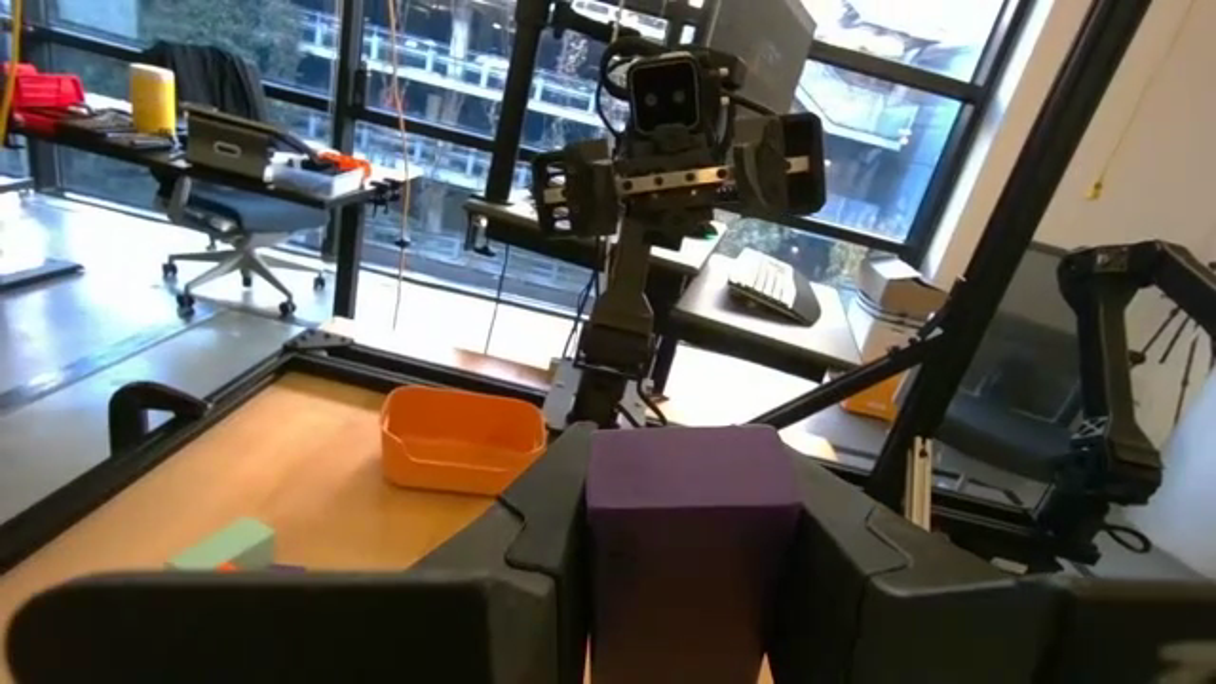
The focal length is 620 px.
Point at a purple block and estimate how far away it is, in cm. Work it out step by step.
Position in the image: (686, 498)
Edge pixels: (589, 554), (783, 554)
Apparent size = 783 - 589 = 194 px
Actual size ~ 2.4 cm
Depth = focal length * actual size / apparent size = 620 * 2.4 / 194 = 7.7 cm
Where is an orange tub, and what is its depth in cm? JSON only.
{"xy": [456, 437], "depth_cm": 65.5}
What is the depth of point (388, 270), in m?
3.337
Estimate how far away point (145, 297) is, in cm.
264.2
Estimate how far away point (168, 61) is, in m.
2.466
